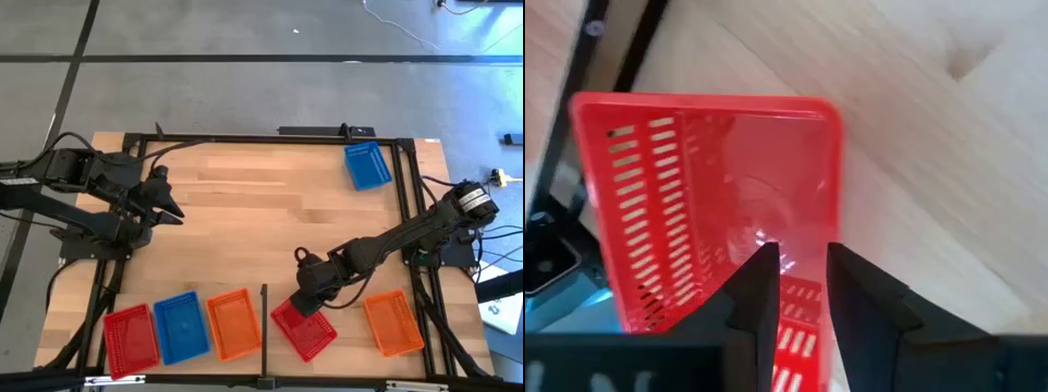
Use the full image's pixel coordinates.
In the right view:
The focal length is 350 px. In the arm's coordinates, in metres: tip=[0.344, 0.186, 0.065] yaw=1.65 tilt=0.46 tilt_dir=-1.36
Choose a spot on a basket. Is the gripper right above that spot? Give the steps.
Basket: pixel (709, 186)
Where the gripper would land: (862, 179)
Offset right in the picture ≈ -0.077 m
Offset up in the picture ≈ -0.013 m
Picture right, in the arm's axes = (cos(yaw), sin(yaw)) = (cos(1.65), sin(1.65)) = (-0.079, 0.997)
Picture up, in the arm's axes = (-sin(yaw), cos(yaw)) = (-0.997, -0.079)
Move = offset right * picture right + offset up * picture up = -0.077 * (-0.079, 0.997) + (-0.013) * (-0.997, -0.079) = (0.019, -0.076) m
Goal = tip + move = (0.344, 0.186) + (0.019, -0.076) = (0.363, 0.110) m
Length of the move = sqrt(0.019^2 + (-0.076)^2) = 0.078 m
Lined up (within 0.02 m)? 0.078 >= 0.02, so no
